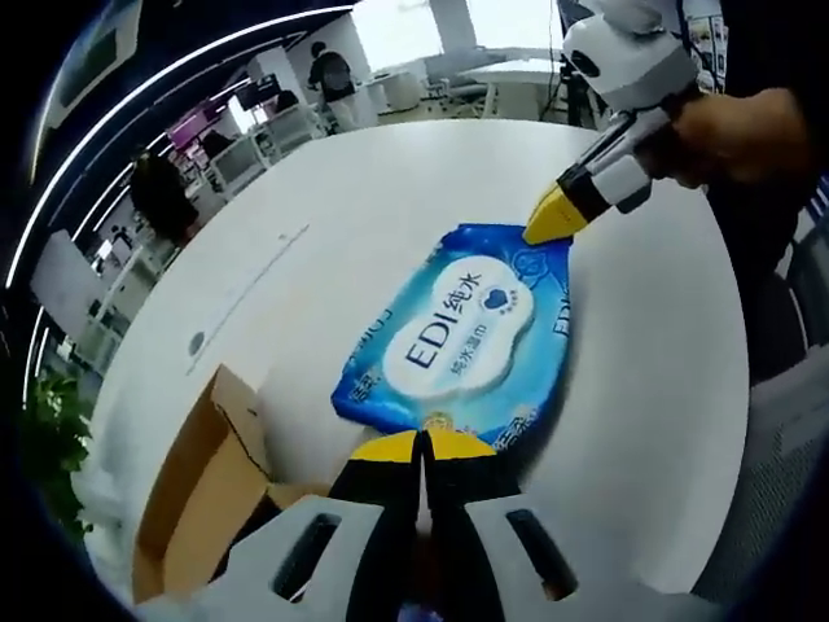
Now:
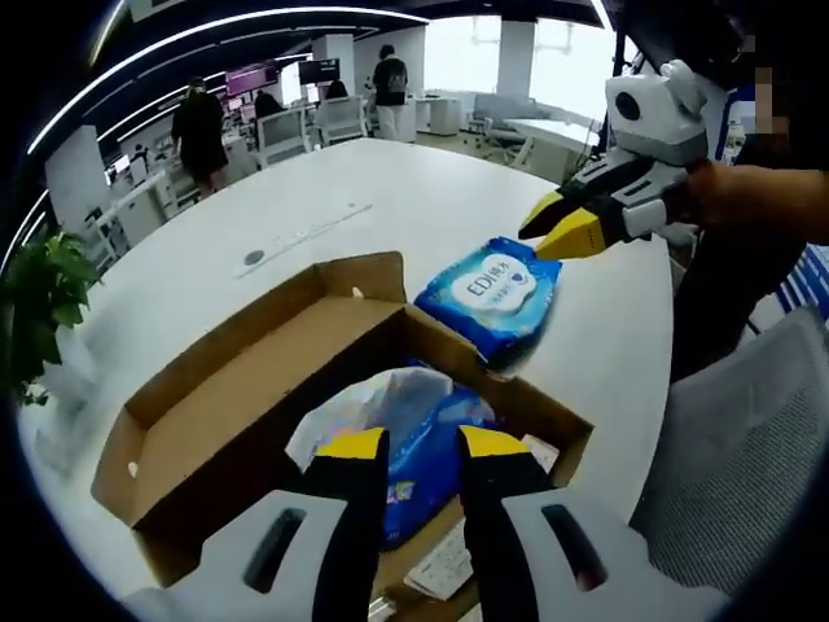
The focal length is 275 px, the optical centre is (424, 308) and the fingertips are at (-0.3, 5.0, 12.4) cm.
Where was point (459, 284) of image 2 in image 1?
[394, 351]
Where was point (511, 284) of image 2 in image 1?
[485, 319]
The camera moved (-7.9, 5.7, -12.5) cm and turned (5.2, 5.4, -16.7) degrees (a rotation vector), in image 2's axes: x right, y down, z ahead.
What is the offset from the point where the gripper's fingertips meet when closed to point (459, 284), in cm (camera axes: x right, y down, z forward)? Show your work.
Match in image 1: (394, 351)
Lens distortion: small
Without the rotation = (394, 351) rotated by (-5.2, -5.4, 16.7) degrees = (352, 363)
Disparity in x = 352 - 459 = -107 px
Pixels from centre = 352 - 424 = -72 px
Depth = (focal length * move right - pixels from centre * move ahead) / disparity = (275 * (-7.9) - (-72) * (-12.5)) / (-107) = (-2172.5 - 900) / (-107) = -3072.5 / (-107) = 28.7 cm
Right of the camera = (x - centre x) * depth / focal length = (459 - 424) * 28.7 / 275 = 3.7 cm
Down from the camera = (y - centre y) * depth / focal length = (284 - 308) * 28.7 / 275 = -2.5 cm
Offset = (right, down, depth) - fingertips = (3.7, -2.5, 28.7) - (-0.3, 5.0, 12.4) = (4.0, -7.5, 16.3) cm
Between the fingers? no
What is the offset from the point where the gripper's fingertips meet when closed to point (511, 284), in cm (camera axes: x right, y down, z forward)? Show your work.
Match in image 1: (485, 319)
Lens distortion: small
Without the rotation = (485, 319) rotated by (-5.2, -5.4, 16.7) degrees = (450, 357)
Disparity in y = 357 - 284 = 73 px
Pixels from centre = 357 - 308 = 49 px
Depth = (focal length * move down - pixels from centre * move ahead) / disparity = (275 * 5.7 - 49 * (-12.5)) / 73 = (1567.5 - (-612.5)) / 73 = 2180 / 73 = 29.9 cm
Right of the camera ~ 9.8 cm
Down from the camera ~ -2.8 cm
Offset = (right, down, depth) - fingertips = (9.8, -2.8, 29.9) - (-0.3, 5.0, 12.4) = (10.1, -7.8, 17.5) cm
Between the fingers? no
